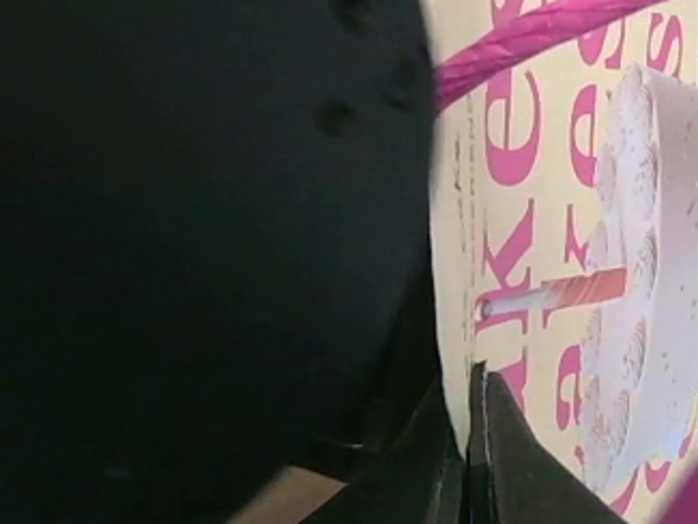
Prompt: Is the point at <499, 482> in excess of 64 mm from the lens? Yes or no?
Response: Yes

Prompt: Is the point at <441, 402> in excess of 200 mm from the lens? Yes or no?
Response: No

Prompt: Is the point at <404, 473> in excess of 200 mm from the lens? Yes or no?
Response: No

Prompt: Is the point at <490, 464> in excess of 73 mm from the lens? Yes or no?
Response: Yes

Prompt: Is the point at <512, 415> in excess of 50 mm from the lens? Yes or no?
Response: Yes

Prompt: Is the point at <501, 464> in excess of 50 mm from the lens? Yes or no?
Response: Yes

